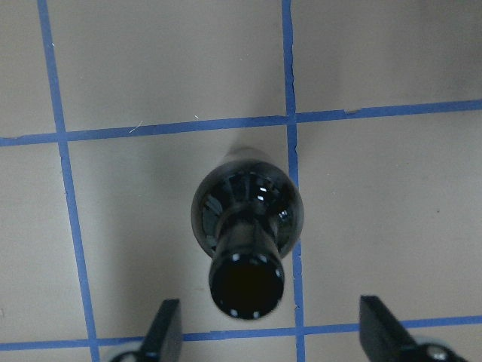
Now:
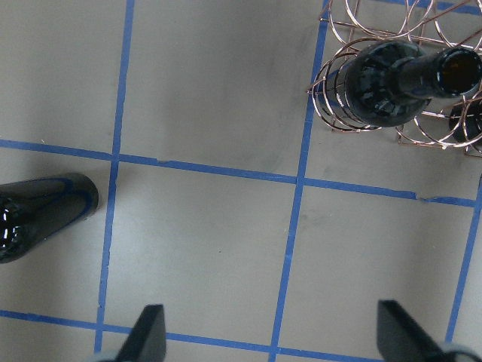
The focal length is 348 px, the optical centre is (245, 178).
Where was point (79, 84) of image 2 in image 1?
[232, 33]
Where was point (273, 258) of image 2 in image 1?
out of view
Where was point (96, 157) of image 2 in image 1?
[266, 124]
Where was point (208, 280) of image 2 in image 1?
[427, 249]
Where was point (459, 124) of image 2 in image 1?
out of view
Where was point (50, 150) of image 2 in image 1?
[207, 126]
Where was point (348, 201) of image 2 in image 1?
out of view
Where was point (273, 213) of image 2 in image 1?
out of view
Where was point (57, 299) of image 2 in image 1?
hidden
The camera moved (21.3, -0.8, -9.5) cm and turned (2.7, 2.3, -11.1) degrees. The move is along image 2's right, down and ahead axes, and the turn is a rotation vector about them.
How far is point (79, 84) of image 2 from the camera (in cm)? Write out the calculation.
Match in image 1: (232, 33)
Lens distortion: small
With the camera's turn undone = (232, 33) rotated by (-2.7, -2.3, 11.1) degrees = (245, 51)
Shift in x = 245 - 79 = 166 px
Pixels from centre = 245 - 245 = 0 px
Depth = (focal length × move right - pixels from centre × move ahead) / shift = (348 × 21.3 - 0 × (-9.5)) / 166 = (7412.4 - 0) / 166 = 7412.4 / 166 = 44.7 cm
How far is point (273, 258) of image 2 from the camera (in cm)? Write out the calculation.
Match in image 1: out of view, so can't triangulate
Depth ≈ 47.0 cm
